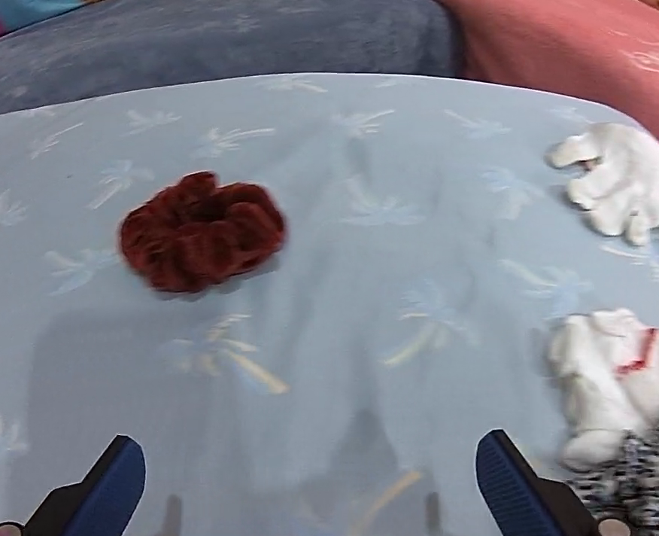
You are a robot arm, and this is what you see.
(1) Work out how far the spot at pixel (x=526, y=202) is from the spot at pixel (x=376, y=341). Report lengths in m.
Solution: roughly 0.143 metres
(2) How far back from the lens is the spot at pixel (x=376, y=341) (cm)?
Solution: 19.5 centimetres.
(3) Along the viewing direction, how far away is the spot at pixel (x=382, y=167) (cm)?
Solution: It's 28.2 centimetres away.
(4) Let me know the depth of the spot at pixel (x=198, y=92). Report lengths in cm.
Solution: I'd estimate 35.9 centimetres.
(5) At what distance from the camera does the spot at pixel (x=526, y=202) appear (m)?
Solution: I'd estimate 0.266 metres.
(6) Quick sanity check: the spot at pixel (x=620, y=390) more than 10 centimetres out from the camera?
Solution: yes
